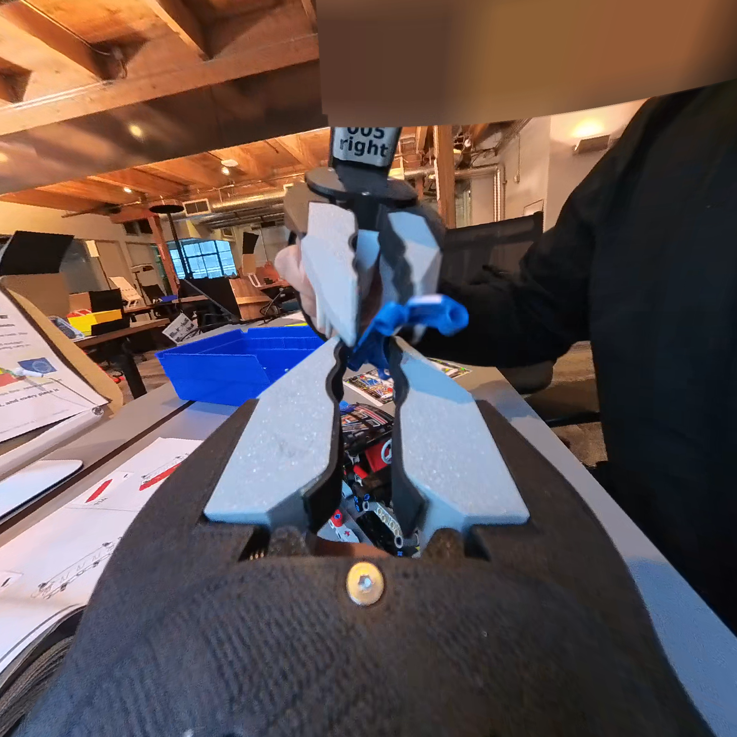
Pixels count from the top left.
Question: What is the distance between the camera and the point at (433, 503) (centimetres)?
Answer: roughly 6.7 centimetres

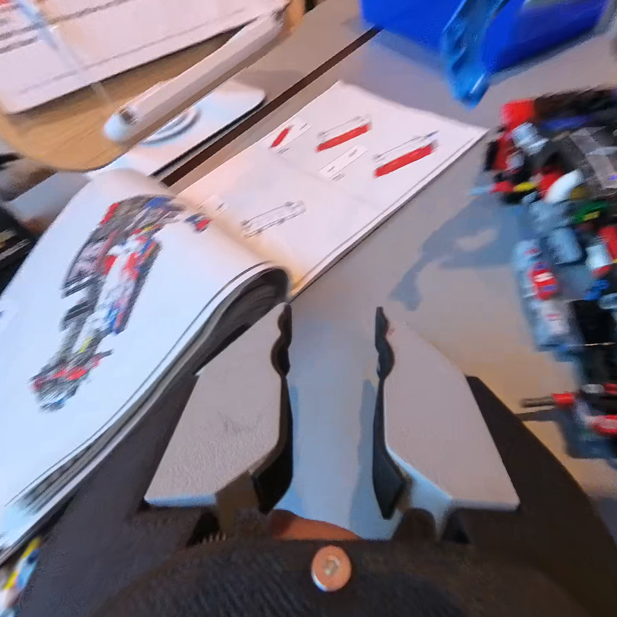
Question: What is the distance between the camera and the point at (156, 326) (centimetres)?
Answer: roughly 20.3 centimetres

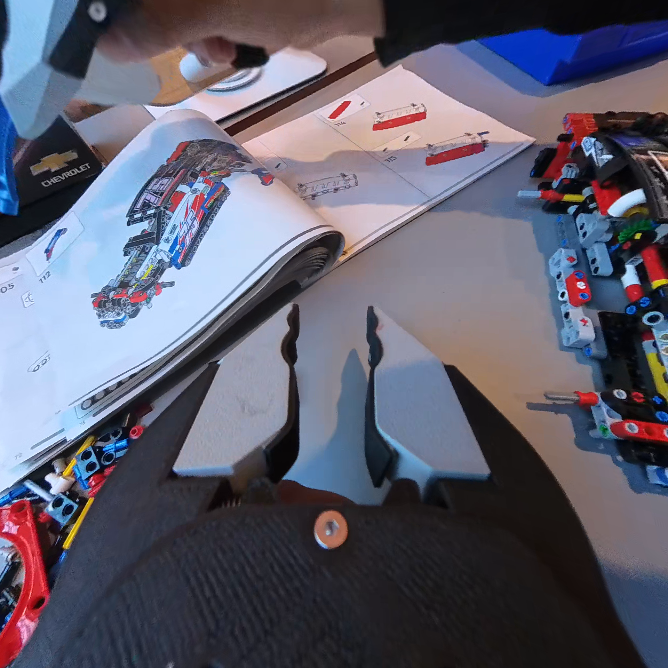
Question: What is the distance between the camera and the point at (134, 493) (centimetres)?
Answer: roughly 5.9 centimetres

